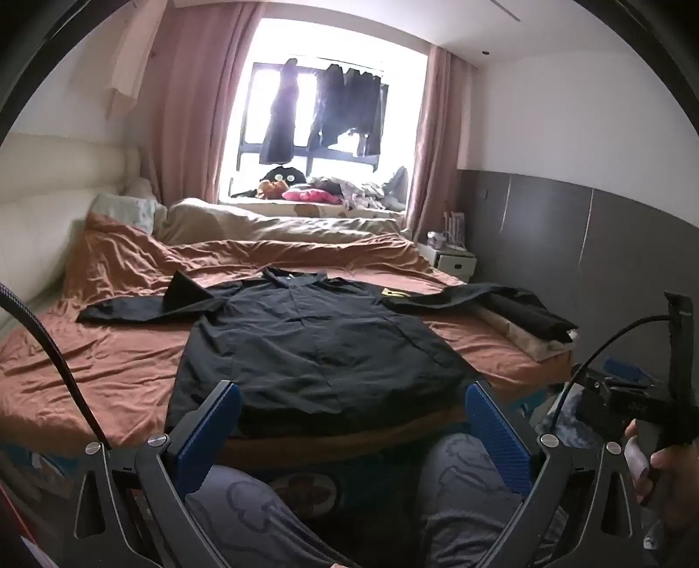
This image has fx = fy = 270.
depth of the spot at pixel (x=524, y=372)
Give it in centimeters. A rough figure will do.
approximately 56 centimeters

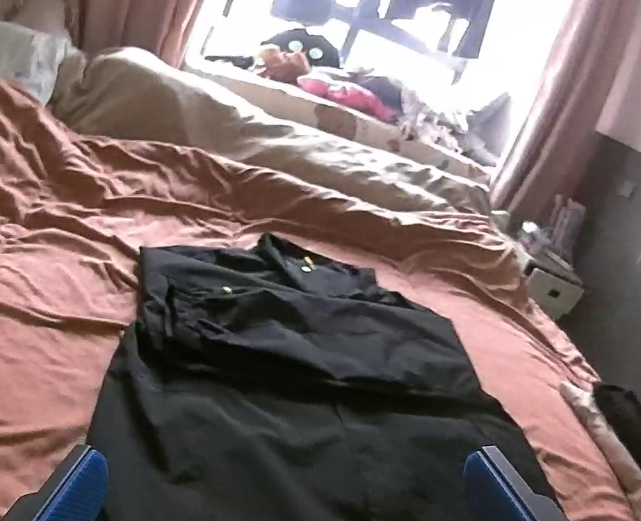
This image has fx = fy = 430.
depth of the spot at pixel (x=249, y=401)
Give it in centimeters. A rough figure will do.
approximately 44 centimeters

